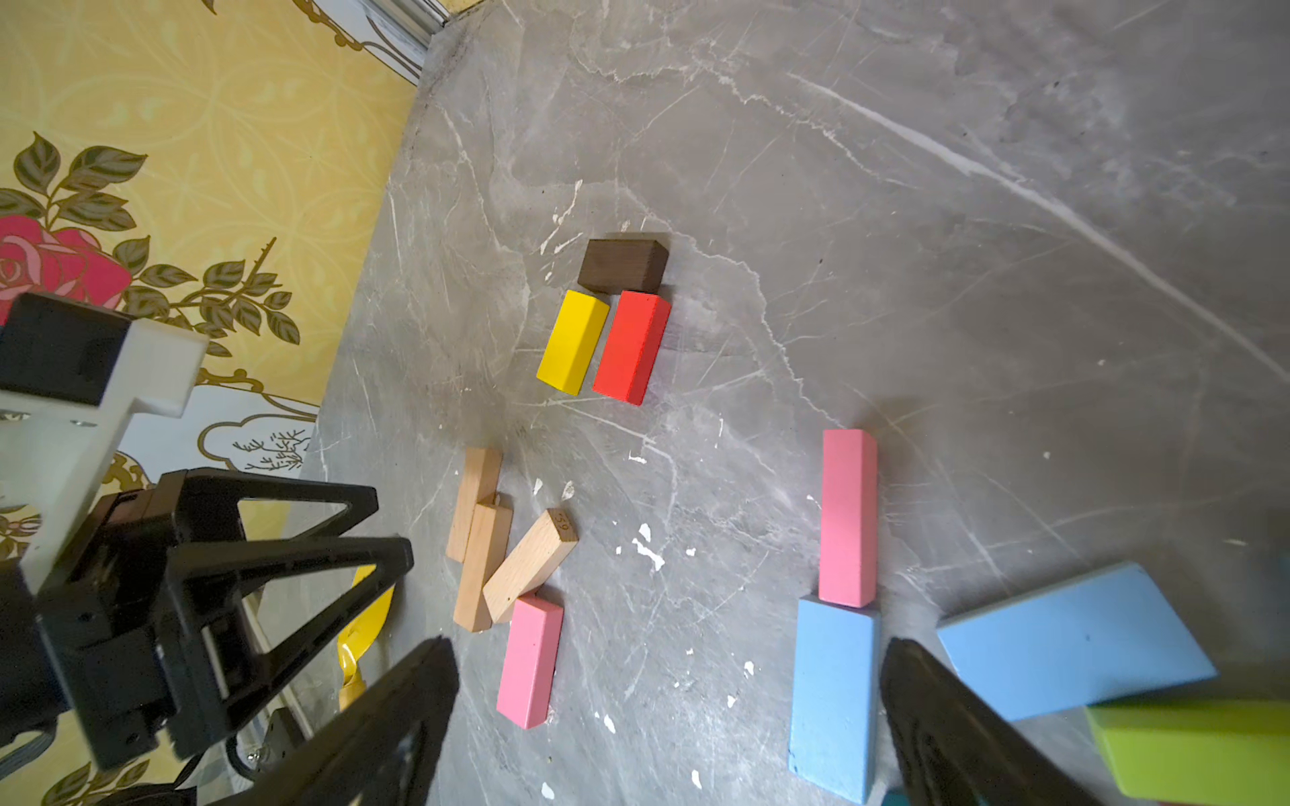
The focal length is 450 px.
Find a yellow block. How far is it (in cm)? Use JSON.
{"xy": [575, 334], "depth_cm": 29.3}
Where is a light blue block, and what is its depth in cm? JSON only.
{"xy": [1086, 642], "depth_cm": 13.7}
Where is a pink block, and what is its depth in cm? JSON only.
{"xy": [848, 502], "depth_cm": 17.0}
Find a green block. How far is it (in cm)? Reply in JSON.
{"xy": [1184, 751], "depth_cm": 11.4}
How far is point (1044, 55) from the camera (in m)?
0.188
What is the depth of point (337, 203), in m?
0.560
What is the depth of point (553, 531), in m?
0.272
